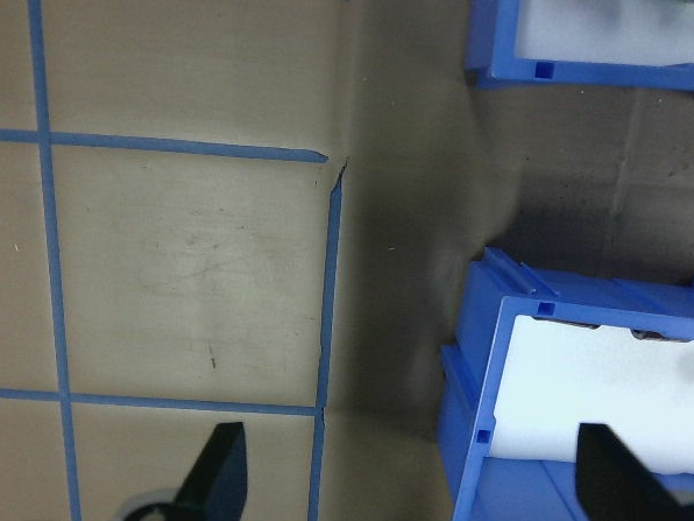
Can you tell how far point [556, 423] is from the camera in cm? No need to be exact.
=> 50
Can you tell how far point [418, 8] is from the camera in cm? No need to be exact.
=> 42
Can you tell how far point [398, 465] is from the camera in cm? No need to be exact.
=> 53
Can you tell how far point [207, 353] is from the camera in cm? No need to be exact.
=> 50
Can you tell how far point [94, 417] is from the camera in cm? No need to be exact.
=> 51
Can you tell how far point [289, 209] is from the camera in cm? No need to be exact.
=> 46
